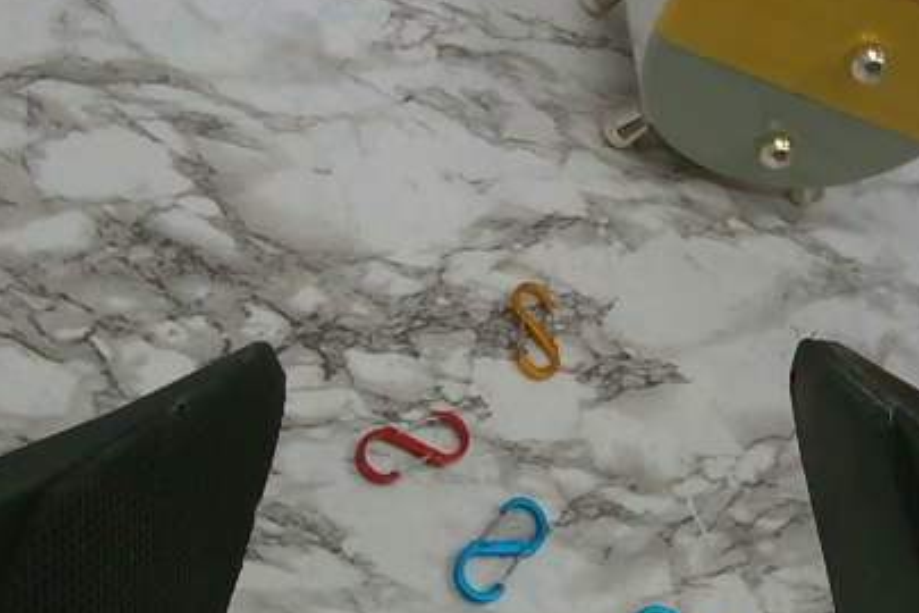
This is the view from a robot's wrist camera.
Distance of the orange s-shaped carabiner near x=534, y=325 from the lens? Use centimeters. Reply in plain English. About 43.4 centimeters from the camera.
